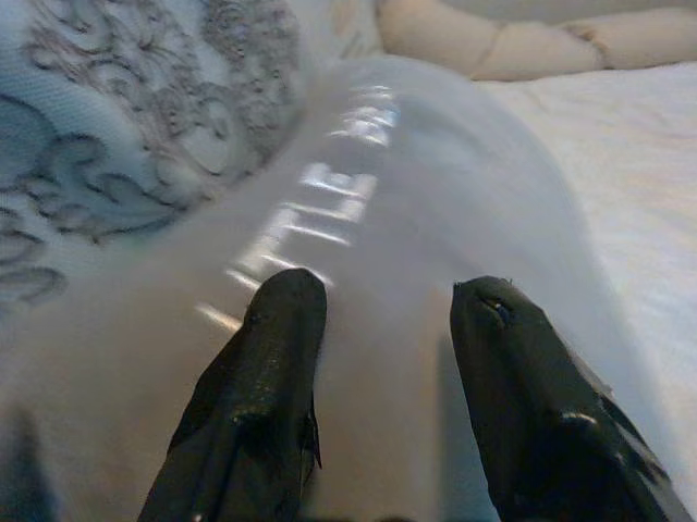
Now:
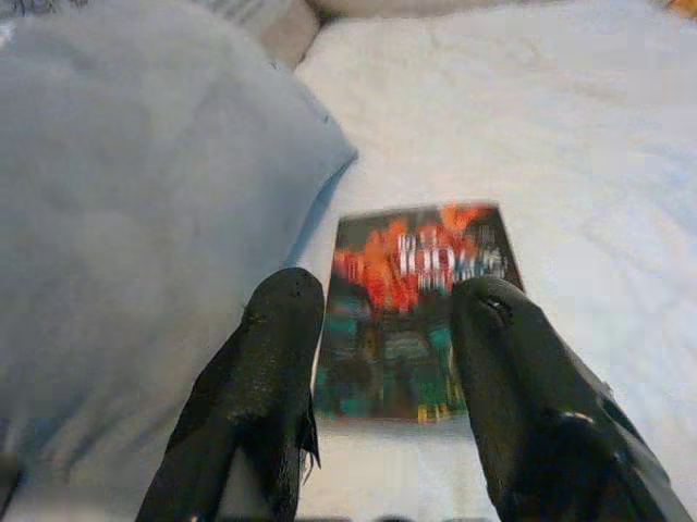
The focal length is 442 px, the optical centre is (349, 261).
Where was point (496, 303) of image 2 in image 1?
on the gripper
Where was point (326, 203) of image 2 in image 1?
hidden
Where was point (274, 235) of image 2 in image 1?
hidden
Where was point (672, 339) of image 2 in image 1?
out of view
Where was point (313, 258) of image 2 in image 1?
hidden
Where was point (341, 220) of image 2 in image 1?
hidden
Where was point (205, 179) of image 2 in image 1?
hidden
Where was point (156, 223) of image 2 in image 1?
hidden
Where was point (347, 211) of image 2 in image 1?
hidden
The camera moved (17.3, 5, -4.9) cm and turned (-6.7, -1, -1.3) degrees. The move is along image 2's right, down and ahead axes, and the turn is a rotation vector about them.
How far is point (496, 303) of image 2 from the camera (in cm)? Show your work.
In image 1: it moves with the camera, so can't triangulate
Depth by eye ≈ 8.0 cm
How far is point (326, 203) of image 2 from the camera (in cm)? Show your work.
In image 1: hidden, so can't triangulate
Depth by eye ≈ 46.0 cm
